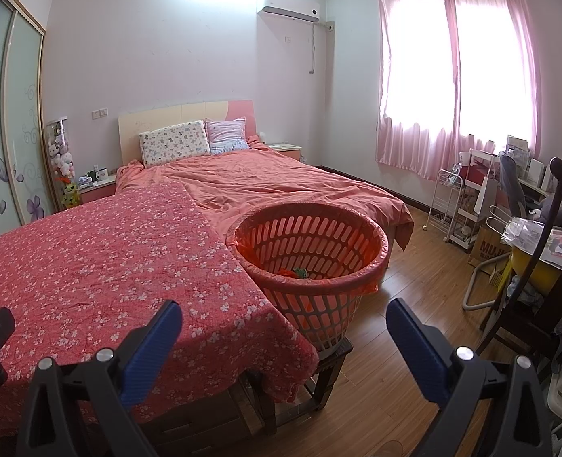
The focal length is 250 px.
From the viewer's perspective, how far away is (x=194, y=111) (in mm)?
2259

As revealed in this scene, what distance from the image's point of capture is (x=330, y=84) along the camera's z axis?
2.937 m

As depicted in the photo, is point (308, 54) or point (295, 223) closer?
point (295, 223)

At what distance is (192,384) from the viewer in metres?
0.235

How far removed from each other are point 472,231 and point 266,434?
2.014 m

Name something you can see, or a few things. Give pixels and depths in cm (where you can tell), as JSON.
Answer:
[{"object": "orange-and-green scrap", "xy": [296, 273]}, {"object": "dark stool", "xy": [327, 374]}, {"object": "basket", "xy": [350, 283], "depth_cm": 31.4}, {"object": "thin pink liner", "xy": [383, 248], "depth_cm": 38.4}]

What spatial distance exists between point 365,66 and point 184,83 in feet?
6.803

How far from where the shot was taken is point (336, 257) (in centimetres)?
55.2

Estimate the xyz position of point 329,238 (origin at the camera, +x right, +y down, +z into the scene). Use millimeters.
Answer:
(108, 21, 551)

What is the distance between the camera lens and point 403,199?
251.4 cm

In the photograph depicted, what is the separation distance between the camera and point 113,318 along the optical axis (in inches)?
9.07

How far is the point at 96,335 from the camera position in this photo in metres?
0.205

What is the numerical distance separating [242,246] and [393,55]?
277.7 cm

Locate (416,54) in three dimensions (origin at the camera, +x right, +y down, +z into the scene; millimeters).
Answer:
(1355, -1775, 1779)

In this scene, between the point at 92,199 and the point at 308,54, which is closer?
the point at 92,199

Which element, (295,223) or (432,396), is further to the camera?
(295,223)

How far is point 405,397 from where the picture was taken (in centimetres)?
72.1

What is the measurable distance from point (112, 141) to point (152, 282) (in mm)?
2471
